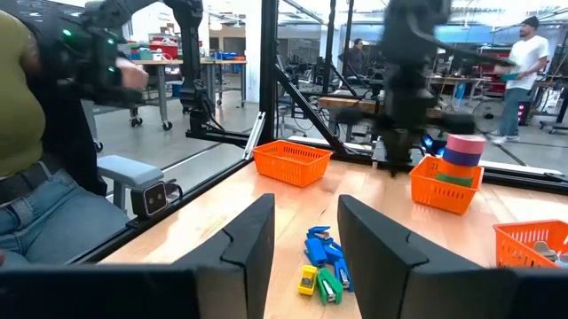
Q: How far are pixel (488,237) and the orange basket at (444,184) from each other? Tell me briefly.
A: Close to 10.5 centimetres.
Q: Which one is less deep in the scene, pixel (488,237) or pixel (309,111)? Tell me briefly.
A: Pixel (488,237), by the look of it.
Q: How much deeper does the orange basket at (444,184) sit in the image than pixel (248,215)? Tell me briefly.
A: Around 42.0 centimetres deeper.
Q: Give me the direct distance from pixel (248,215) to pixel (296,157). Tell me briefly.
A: Approximately 63.6 centimetres.
